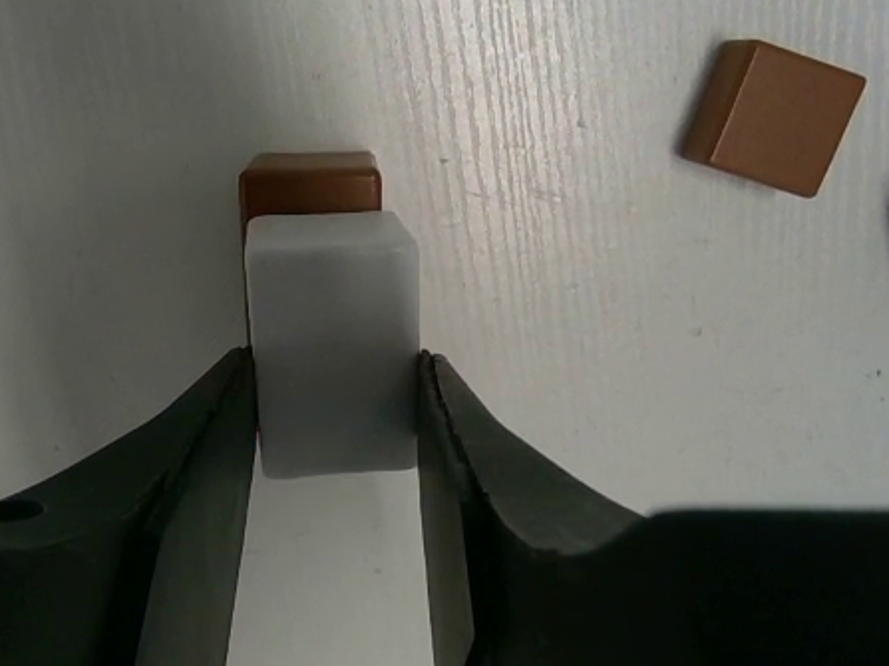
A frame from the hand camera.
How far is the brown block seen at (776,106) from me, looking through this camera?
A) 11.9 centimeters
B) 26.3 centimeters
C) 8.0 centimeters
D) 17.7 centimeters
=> D
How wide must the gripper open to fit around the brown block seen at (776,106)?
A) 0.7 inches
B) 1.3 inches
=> B
